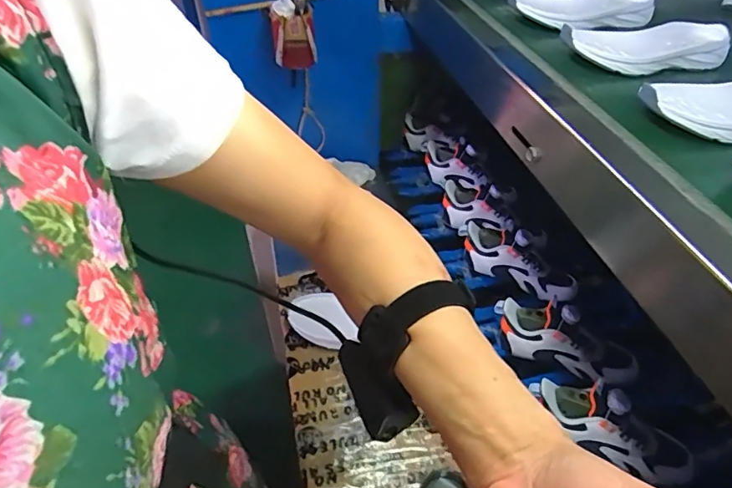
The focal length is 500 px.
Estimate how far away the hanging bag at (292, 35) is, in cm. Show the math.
Opposite edges: (298, 11), (304, 70)
True size ~ 9.2 cm
Apparent size = sqrt((304 - 298)**2 + (70 - 11)**2) = 59 px
Depth = focal length * true size / apparent size = 500 * 9.2 / 59 = 78.0 cm
